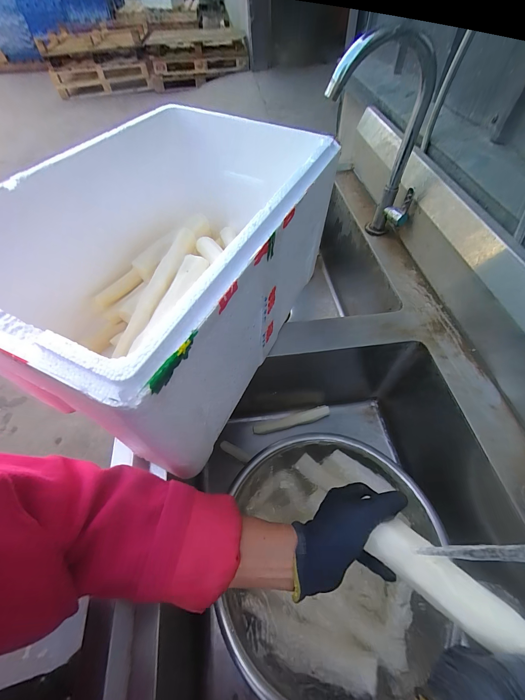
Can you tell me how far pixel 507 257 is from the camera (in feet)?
1.332

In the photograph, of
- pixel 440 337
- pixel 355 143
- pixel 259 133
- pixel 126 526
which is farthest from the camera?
pixel 355 143

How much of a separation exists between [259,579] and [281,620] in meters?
0.227

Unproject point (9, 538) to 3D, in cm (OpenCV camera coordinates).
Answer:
(-14.9, 11.1, 16.9)

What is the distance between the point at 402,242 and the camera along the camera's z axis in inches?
25.38

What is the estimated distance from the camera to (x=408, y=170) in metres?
0.605

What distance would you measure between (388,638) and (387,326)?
0.443 m

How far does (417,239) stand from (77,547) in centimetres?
71.2

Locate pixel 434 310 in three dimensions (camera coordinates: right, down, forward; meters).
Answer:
(0.315, -0.072, 0.527)

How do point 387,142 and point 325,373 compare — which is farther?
point 387,142

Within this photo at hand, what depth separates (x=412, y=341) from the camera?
0.492 meters

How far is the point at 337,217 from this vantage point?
2.761 ft

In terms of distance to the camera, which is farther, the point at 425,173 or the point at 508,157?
the point at 425,173

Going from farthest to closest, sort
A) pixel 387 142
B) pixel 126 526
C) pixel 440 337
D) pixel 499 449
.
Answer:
pixel 387 142, pixel 440 337, pixel 499 449, pixel 126 526

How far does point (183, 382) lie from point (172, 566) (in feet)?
0.504

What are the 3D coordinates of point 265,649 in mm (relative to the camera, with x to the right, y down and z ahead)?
(4, 396, 380)

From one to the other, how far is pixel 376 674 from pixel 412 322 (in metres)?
0.497

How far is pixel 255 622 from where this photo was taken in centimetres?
39.7

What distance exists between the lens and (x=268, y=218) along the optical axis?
279 mm

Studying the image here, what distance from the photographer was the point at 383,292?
0.611 metres

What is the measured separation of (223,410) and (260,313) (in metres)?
0.127

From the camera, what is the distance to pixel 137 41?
183.9 cm
